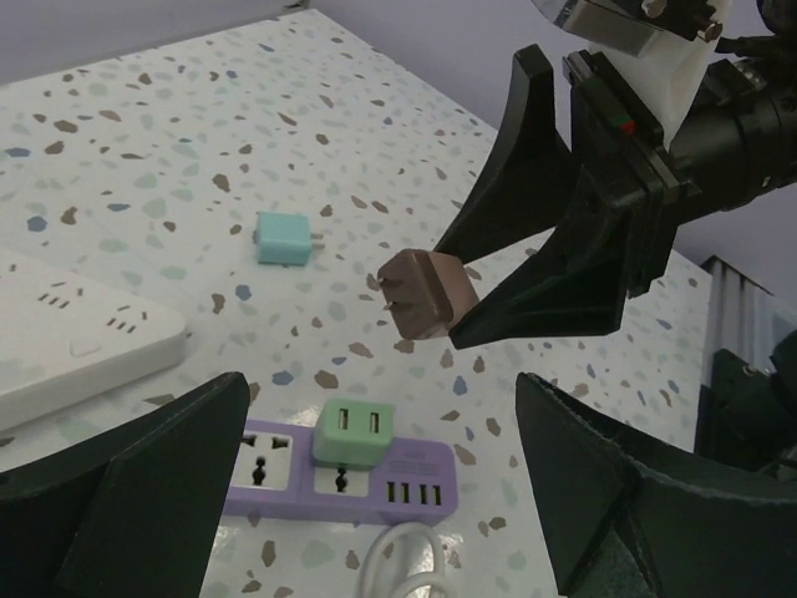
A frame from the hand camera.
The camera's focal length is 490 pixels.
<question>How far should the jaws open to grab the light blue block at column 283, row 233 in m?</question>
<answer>0.044 meters.</answer>
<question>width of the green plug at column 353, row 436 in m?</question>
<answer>0.044 meters.</answer>
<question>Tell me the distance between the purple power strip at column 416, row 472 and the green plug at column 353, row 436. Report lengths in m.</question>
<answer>0.071 meters.</answer>
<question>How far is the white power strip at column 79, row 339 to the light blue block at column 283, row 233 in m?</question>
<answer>0.171 meters.</answer>
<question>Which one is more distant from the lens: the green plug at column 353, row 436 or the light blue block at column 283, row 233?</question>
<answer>The light blue block.</answer>
